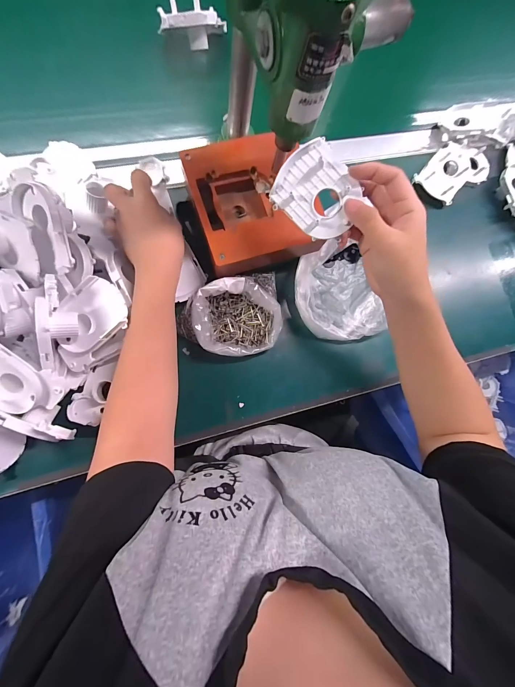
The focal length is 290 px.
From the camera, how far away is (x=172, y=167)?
0.369m

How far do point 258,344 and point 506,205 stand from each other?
47.3 centimetres

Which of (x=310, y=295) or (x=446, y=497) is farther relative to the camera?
(x=310, y=295)

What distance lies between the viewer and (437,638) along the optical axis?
0.545ft

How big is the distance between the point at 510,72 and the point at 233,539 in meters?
1.121

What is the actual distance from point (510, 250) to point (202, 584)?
62.2cm

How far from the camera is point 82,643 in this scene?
6.18 inches

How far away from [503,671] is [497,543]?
0.066 m

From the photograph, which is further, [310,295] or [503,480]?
[310,295]

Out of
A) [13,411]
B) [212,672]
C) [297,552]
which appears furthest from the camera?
[13,411]

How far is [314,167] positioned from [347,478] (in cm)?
28.8

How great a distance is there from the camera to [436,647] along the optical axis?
0.532 feet

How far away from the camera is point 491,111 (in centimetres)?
49.4

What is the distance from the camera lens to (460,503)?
0.742 feet

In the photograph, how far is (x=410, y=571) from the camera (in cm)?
20.1

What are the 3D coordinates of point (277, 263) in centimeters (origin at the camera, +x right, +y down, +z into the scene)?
(2.9, -11.2, 40.9)

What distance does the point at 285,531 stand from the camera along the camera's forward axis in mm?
240

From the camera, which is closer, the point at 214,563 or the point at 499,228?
the point at 214,563

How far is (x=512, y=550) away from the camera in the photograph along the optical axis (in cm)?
18.8

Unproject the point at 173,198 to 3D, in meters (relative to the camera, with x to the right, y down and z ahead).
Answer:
(-0.109, -0.188, 0.377)

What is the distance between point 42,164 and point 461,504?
55.3cm

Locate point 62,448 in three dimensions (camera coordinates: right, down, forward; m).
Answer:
(-0.237, 0.128, 0.353)

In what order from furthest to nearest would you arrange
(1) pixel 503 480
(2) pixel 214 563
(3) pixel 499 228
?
(3) pixel 499 228 > (1) pixel 503 480 > (2) pixel 214 563
